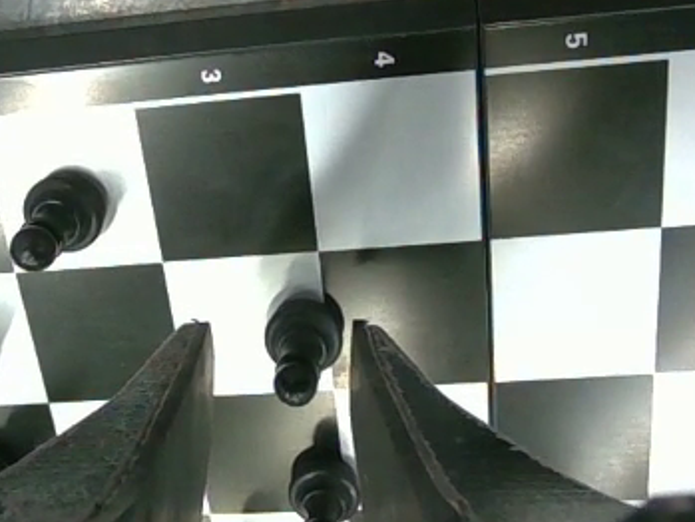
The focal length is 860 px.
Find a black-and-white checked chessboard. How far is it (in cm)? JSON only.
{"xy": [572, 172], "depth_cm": 15.8}
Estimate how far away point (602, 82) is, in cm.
15.1
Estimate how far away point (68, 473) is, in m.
0.084
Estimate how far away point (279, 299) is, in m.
0.174
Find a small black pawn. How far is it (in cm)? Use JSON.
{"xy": [303, 329], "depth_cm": 16.7}
